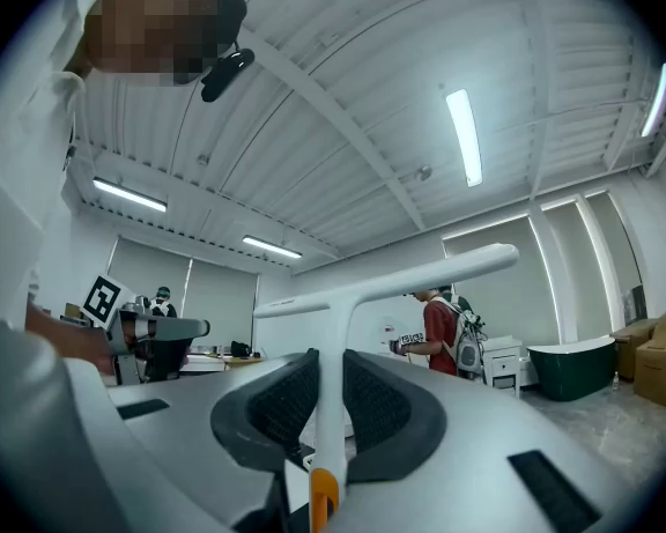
pixel x=268, y=202 range from camera: 8.1 ft.
pixel x=217, y=194 camera depth: 7.1 ft.
camera range to pixel x=481, y=222: 7.9 ft.
